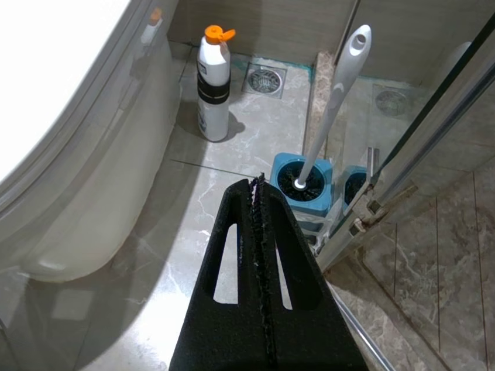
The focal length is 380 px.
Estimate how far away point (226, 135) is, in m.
0.80
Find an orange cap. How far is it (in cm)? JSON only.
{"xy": [216, 37], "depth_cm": 59.2}
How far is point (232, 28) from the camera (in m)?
0.86
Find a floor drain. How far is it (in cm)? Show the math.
Pixel: (263, 79)
Opposite edges: (248, 77), (280, 85)
Span in pixels = √((280 - 248)² + (85 - 77)²) = 33 px
Physical span ≈ 7.6 cm
Depth = focal length × physical span / span in pixels = 380 × 7.6 / 33 = 87.5 cm
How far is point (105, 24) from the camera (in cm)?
40.0
